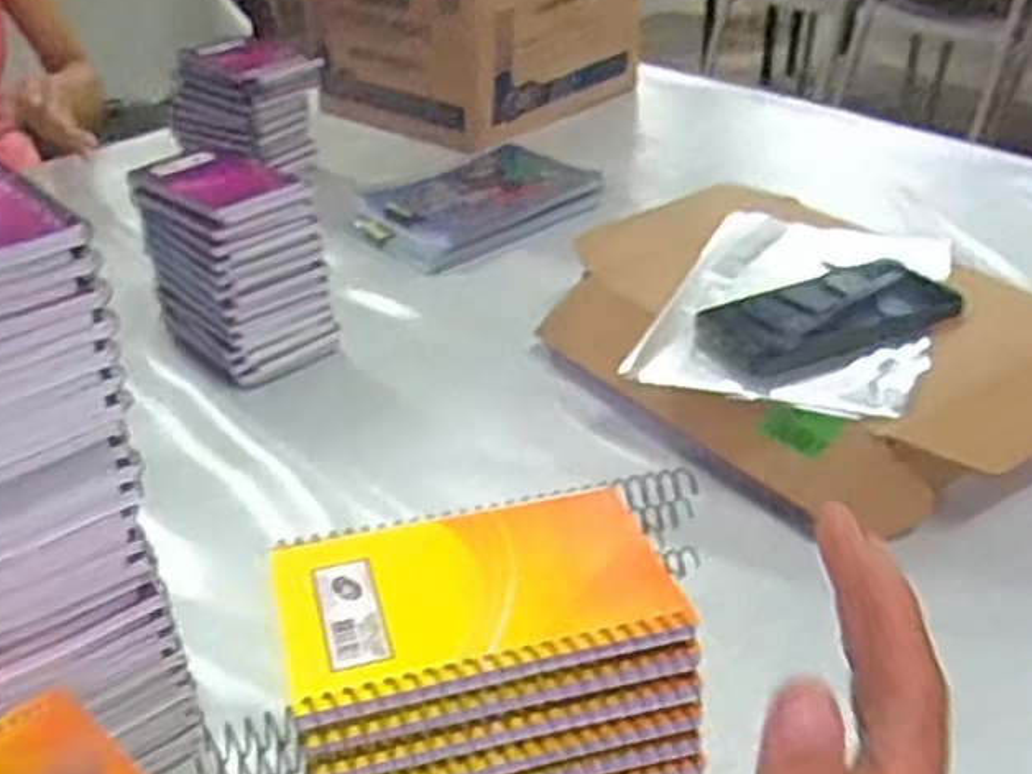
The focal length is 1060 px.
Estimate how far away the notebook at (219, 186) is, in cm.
80.6
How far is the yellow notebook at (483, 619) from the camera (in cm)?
35.6
